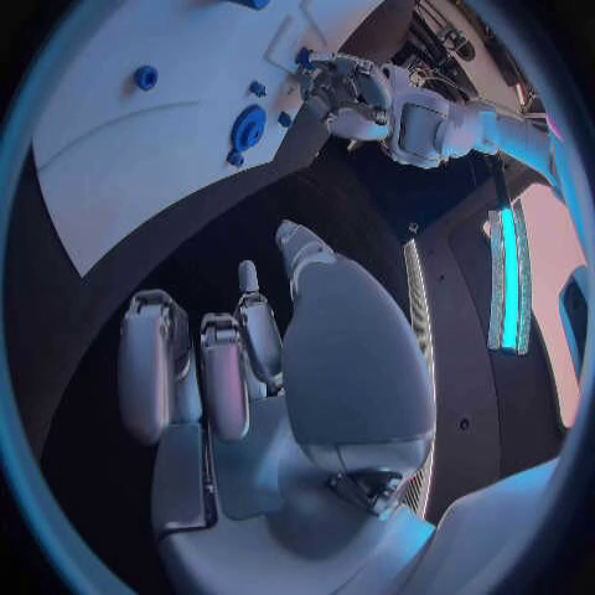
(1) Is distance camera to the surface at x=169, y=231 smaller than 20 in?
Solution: yes
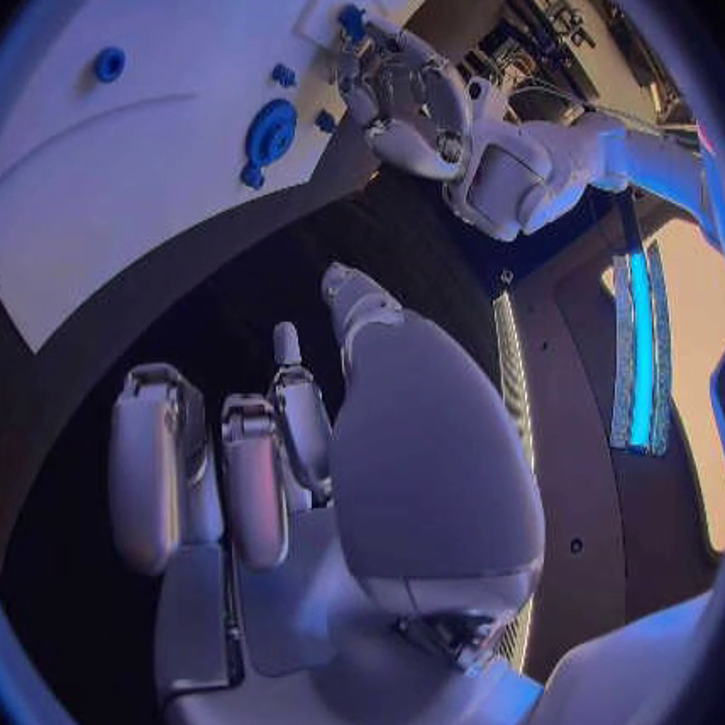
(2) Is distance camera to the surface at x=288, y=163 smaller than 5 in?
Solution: no
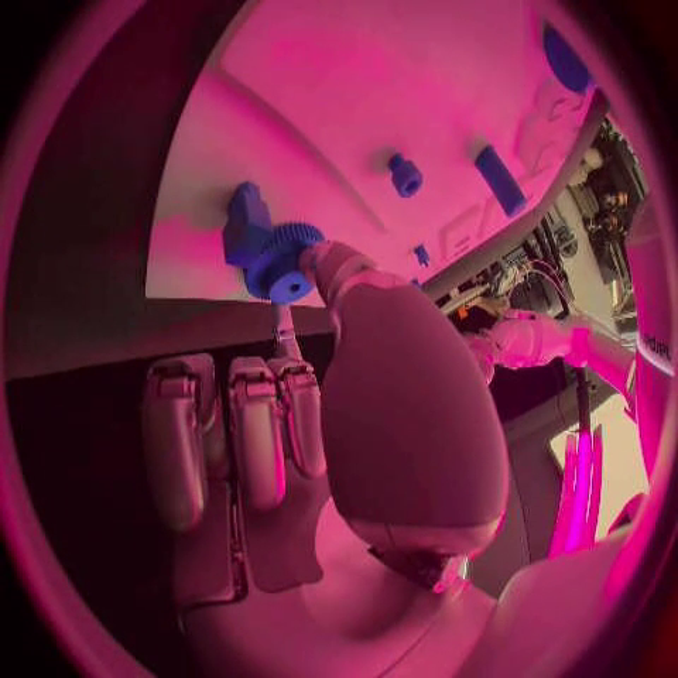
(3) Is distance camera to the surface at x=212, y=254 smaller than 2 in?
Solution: no
